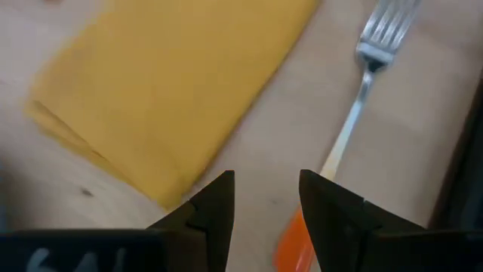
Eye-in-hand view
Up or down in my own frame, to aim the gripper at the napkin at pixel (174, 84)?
Up.
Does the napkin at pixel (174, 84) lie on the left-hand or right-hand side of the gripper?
Left.
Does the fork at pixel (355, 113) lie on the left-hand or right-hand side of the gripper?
Right.
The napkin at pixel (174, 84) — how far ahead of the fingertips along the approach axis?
5.9 cm.
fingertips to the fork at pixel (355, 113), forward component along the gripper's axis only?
5.5 cm.
